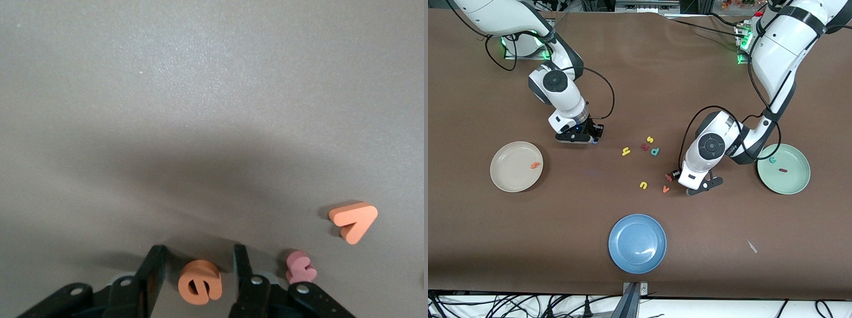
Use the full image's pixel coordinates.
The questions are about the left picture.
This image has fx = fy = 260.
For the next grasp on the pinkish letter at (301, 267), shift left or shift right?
right
